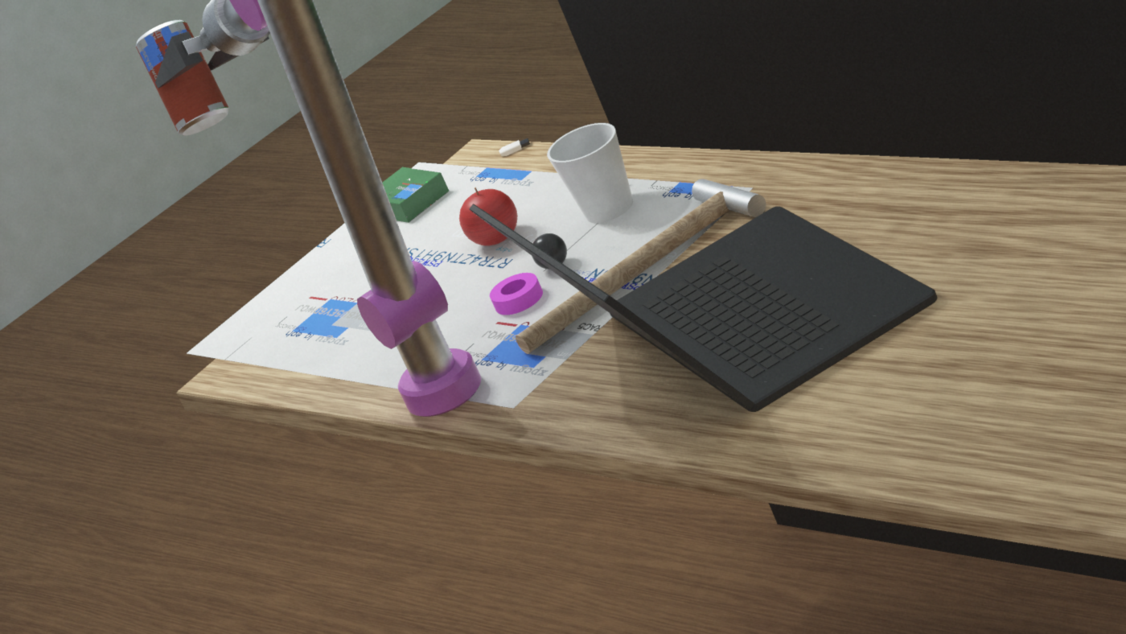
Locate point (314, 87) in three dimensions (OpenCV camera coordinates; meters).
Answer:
(-0.256, -0.237, 2.853)

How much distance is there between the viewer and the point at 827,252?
303.4 centimetres

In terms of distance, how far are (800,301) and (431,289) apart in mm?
407

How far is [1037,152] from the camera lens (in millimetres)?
3401

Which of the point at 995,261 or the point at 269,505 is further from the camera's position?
the point at 269,505

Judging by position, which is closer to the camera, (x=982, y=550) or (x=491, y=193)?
(x=491, y=193)

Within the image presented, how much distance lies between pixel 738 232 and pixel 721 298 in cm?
14.2

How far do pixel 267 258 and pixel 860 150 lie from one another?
2417mm

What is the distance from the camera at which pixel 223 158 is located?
6.325 m

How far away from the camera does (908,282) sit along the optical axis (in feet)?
9.553

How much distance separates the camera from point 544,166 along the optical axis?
11.607 ft

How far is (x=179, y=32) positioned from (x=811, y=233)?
772mm

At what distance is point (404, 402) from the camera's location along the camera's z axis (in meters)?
3.136

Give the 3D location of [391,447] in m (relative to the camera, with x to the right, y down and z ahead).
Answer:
(-0.304, 0.232, 4.894)

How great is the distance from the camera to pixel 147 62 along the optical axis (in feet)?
10.548

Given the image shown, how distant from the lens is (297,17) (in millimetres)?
2805

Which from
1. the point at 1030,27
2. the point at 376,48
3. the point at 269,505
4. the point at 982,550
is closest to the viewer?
the point at 1030,27
